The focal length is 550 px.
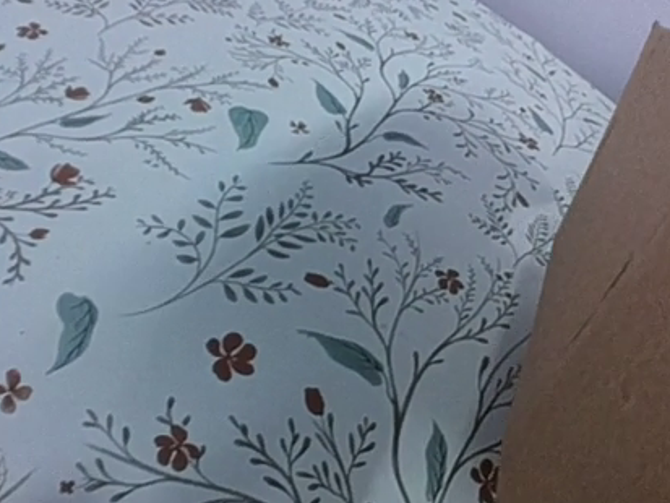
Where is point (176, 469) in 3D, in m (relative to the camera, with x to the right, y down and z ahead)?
(-0.043, 0.058, 0.137)

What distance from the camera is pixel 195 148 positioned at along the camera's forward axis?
22.4 cm

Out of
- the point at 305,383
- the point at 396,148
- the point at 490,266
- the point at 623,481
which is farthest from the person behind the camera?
the point at 396,148

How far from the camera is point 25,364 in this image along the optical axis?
5.42 inches

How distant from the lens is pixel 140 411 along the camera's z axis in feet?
0.473

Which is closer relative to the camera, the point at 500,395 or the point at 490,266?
the point at 500,395

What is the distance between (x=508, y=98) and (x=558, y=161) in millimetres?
72

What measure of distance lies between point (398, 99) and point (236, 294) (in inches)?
7.47

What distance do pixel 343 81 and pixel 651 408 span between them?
26.9cm

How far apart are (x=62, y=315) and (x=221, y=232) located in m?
0.067

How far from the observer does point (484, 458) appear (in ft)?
0.583

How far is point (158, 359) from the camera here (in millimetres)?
157

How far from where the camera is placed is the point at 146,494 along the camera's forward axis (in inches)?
5.08

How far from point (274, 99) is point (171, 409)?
0.174m

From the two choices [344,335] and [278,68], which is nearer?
[344,335]

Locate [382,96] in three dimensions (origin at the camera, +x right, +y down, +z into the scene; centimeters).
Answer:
(2.8, -9.2, 31.8)

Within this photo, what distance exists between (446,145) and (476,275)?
9.9 cm

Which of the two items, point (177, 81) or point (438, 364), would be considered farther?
point (177, 81)

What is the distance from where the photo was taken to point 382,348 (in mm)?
193

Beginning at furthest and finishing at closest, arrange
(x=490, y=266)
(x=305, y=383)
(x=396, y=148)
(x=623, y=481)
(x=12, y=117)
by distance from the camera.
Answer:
1. (x=396, y=148)
2. (x=490, y=266)
3. (x=12, y=117)
4. (x=305, y=383)
5. (x=623, y=481)

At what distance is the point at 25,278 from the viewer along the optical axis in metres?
0.155

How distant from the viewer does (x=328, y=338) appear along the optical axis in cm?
18.7

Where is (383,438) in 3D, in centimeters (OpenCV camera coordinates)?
(1.5, 5.9, 16.8)
